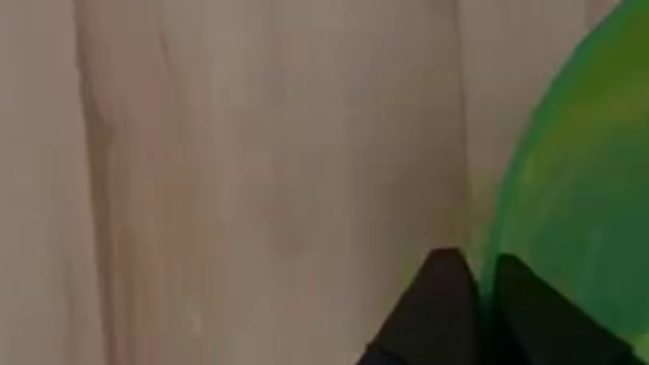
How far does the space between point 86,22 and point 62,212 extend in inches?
2.73

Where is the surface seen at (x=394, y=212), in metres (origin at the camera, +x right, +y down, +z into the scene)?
(0.027, 0.011, 0.286)

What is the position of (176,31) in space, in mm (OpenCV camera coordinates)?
(-52, -54, 285)

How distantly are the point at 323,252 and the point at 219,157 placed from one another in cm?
5.2

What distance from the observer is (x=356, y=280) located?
29.0cm

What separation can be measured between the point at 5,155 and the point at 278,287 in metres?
0.109

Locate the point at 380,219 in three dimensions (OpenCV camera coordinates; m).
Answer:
(0.022, 0.014, 0.287)

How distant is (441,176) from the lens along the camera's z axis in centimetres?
28.4

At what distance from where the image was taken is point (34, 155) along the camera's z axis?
29.3 centimetres

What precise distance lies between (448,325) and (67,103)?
238 mm

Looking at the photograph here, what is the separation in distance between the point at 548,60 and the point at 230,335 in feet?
0.514

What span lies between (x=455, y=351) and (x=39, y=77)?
0.819ft

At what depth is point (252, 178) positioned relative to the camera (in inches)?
11.36

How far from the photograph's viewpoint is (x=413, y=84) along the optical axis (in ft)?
0.922

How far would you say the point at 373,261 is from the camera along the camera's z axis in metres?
0.289

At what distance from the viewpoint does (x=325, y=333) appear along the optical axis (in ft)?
0.959

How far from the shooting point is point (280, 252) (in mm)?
290

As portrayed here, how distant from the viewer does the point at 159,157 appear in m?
0.290
